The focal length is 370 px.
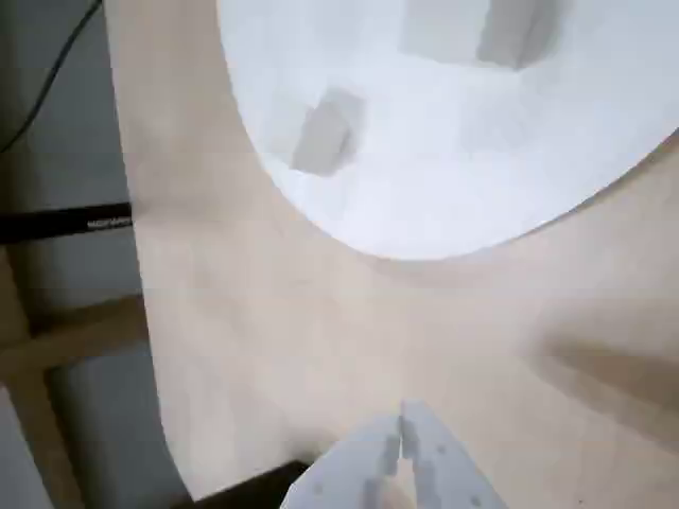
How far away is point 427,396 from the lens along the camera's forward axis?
14.4 centimetres
